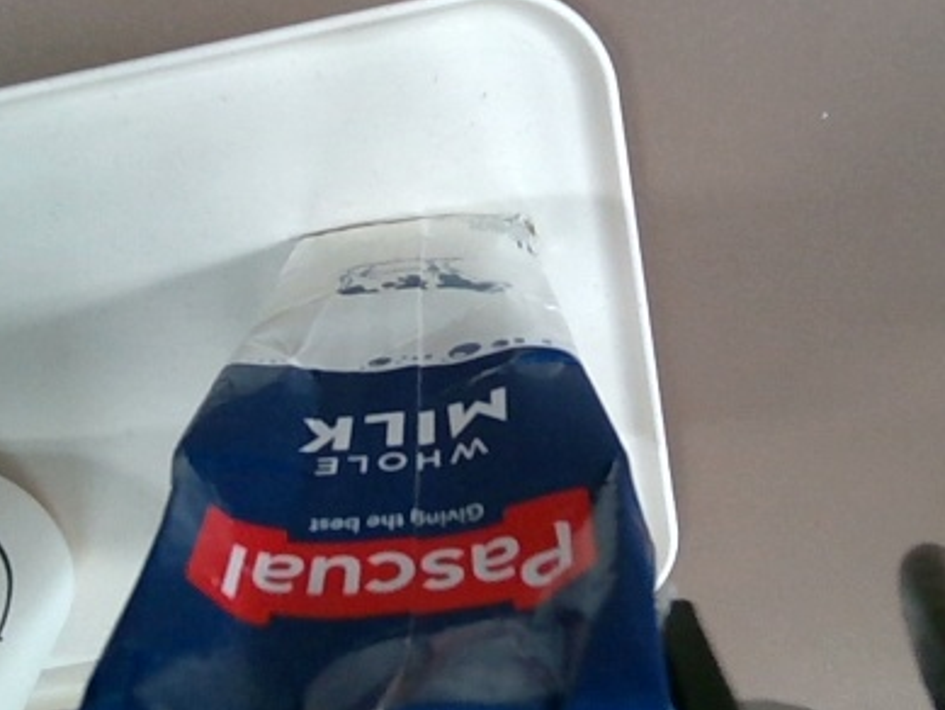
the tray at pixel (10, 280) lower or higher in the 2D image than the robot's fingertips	higher
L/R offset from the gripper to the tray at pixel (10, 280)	5.1 inches left
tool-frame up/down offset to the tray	1.9 inches up
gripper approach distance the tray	4.8 inches
